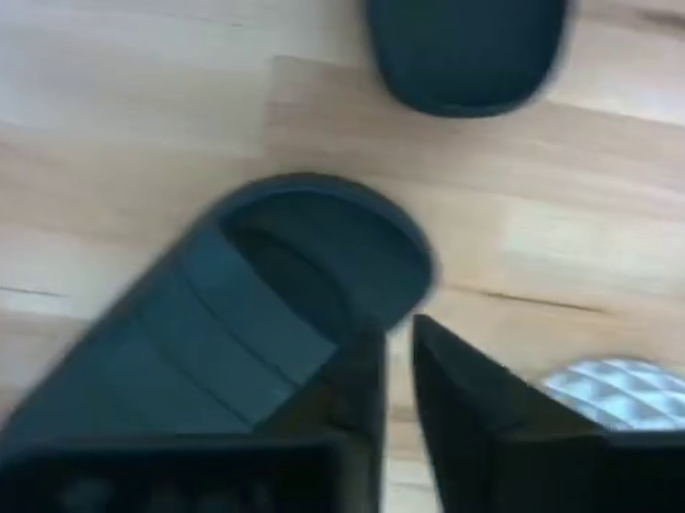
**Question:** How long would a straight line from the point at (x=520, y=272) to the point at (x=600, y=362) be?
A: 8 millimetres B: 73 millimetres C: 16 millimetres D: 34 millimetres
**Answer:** B

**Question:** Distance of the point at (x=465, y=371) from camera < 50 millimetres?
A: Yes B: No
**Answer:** B

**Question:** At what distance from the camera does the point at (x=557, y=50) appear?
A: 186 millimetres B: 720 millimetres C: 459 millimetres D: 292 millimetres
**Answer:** A

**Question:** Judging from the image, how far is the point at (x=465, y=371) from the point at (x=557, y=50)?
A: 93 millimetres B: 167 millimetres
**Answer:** B

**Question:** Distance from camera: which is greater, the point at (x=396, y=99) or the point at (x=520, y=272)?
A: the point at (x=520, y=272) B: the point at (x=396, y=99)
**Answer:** A

